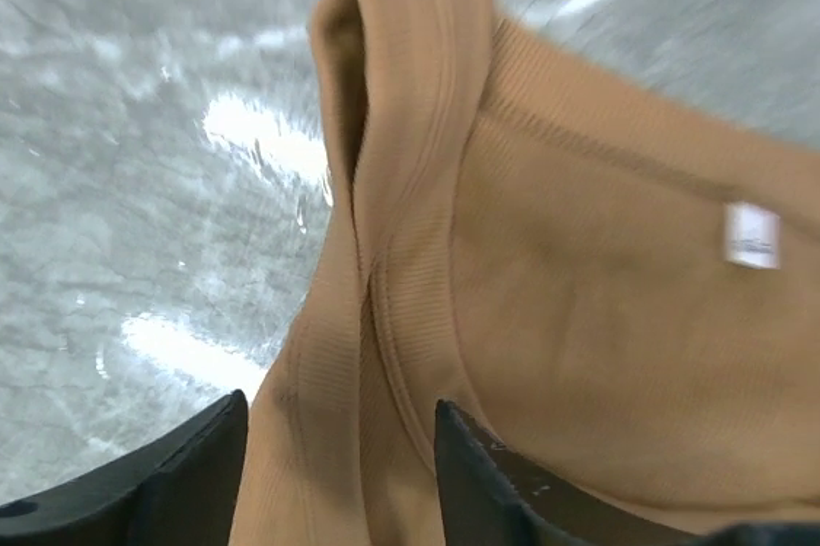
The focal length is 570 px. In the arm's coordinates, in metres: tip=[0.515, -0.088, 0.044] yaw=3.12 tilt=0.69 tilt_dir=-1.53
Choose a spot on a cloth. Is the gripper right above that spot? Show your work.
Cloth: at (525, 265)
Where the gripper would land: (344, 394)
Offset right in the picture ≈ 0.050 m
Offset up in the picture ≈ 0.037 m
Picture right, in the arm's axes = (cos(yaw), sin(yaw)) = (cos(3.12), sin(3.12)) = (-1.000, 0.022)
Picture up, in the arm's axes = (-sin(yaw), cos(yaw)) = (-0.022, -1.000)
Move = offset right × picture right + offset up × picture up = 0.050 × (-1.000, 0.022) + 0.037 × (-0.022, -1.000) = (-0.051, -0.036) m
New position = tip + move = (0.515, -0.088) + (-0.051, -0.036) = (0.464, -0.124) m
Length of the move = √((-0.051)² + (-0.036)²) = 0.062 m
Lined up (within 0.02 m)? 0.062 ≥ 0.02, so no
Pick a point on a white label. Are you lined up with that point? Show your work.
White label: at (750, 223)
Where the gripper would land: (344, 394)
Offset right in the picture ≈ 0.107 m
Offset up in the picture ≈ 0.049 m
Picture right, in the arm's axes = (cos(yaw), sin(yaw)) = (cos(3.12), sin(3.12)) = (-1.000, 0.022)
Picture up, in the arm's axes = (-sin(yaw), cos(yaw)) = (-0.022, -1.000)
Move = offset right × picture right + offset up × picture up = 0.107 × (-1.000, 0.022) + 0.049 × (-0.022, -1.000) = (-0.108, -0.047) m
New position = tip + move = (0.515, -0.088) + (-0.108, -0.047) = (0.407, -0.135) m
Length of the move = √((-0.108)² + (-0.047)²) = 0.118 m
Lined up (within 0.02 m)? 0.118 ≥ 0.02, so no
